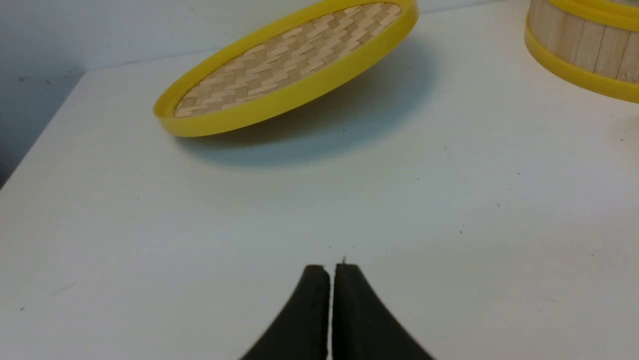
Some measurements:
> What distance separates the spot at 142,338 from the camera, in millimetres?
Maybe 274 millimetres.
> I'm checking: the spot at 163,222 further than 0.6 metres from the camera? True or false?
false
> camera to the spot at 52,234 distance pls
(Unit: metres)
It's roughly 0.359 metres from the lens.
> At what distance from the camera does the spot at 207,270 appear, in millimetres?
Approximately 305 millimetres.
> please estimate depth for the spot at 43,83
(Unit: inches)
Roughly 23.7 inches from the viewpoint.
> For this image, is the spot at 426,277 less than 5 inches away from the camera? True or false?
false
